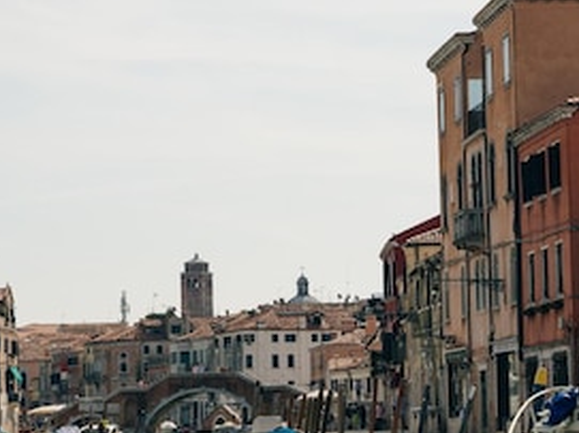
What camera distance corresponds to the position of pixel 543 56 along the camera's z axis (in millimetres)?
47003

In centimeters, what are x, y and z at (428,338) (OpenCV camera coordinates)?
(421, 370, 6103)

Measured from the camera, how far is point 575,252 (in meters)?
42.4

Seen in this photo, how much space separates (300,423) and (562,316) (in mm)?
25724

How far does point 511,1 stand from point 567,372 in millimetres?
9414

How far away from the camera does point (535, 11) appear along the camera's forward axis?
4699 cm

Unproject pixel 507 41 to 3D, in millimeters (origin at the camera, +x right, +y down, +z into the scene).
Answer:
(5189, -4174, 47853)

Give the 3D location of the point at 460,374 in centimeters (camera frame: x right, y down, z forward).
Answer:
(466, 431, 5475)

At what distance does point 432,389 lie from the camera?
2351 inches

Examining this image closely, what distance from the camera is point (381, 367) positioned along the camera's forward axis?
7145cm

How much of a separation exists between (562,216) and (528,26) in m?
6.08

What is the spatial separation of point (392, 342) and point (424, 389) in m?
7.92

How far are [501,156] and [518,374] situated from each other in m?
5.49

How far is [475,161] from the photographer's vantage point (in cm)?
5201

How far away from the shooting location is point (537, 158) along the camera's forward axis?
1773 inches

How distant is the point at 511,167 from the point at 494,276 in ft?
12.1

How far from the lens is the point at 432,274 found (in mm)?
61480

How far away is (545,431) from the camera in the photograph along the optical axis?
18492mm
